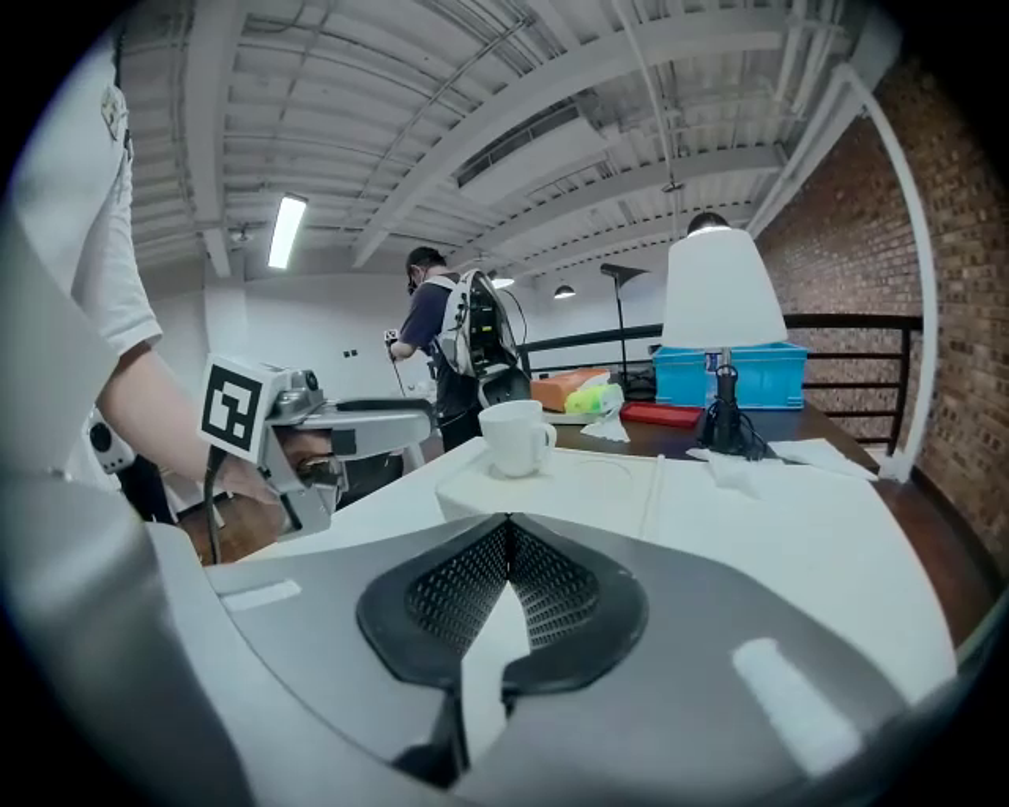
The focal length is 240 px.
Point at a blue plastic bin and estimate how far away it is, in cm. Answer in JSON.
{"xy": [673, 374], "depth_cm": 55.5}
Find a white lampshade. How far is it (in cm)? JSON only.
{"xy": [719, 292], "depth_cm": 25.2}
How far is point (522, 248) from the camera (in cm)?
449.4
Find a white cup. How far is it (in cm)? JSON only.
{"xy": [513, 427], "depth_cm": 25.4}
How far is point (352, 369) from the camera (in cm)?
325.5
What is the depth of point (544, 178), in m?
2.13
